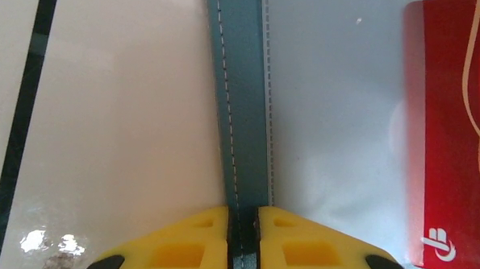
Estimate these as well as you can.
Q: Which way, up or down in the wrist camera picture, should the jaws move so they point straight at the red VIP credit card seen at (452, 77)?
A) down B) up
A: B
